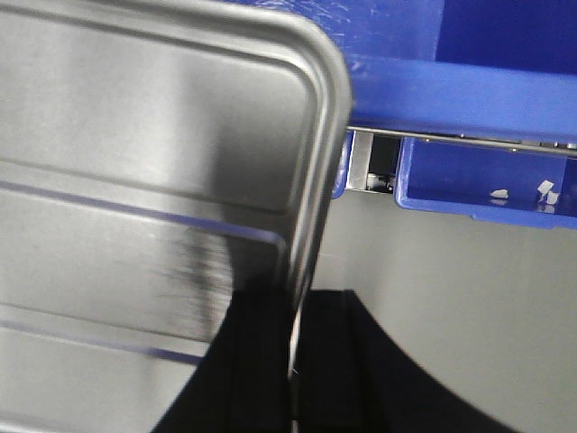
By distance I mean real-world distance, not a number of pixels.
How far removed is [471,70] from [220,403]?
111 millimetres

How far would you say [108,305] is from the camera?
0.125 m

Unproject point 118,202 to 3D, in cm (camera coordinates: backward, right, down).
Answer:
(-11.4, -4.3, 0.0)

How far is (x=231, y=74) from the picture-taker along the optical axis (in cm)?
10.4

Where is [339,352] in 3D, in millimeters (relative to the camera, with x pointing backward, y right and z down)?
(-86, 10, 29)

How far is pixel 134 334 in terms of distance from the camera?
0.418 ft

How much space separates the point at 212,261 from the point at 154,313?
0.99 inches

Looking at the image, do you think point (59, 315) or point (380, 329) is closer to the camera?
point (380, 329)

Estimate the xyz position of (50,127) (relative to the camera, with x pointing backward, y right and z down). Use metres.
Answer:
(-0.111, -0.059, -0.018)

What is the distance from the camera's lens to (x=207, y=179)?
0.111m

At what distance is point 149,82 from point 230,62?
20mm

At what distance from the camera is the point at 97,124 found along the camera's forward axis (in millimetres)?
110

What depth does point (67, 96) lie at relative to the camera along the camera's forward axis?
109 mm

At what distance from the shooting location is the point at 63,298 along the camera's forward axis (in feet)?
0.412

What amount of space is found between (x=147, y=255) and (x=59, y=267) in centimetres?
2.5

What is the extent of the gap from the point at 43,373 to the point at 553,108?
16.8cm

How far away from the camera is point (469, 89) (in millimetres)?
130

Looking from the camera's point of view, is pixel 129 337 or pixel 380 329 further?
pixel 129 337

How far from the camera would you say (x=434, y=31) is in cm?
31.1

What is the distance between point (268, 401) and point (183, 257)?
55 mm
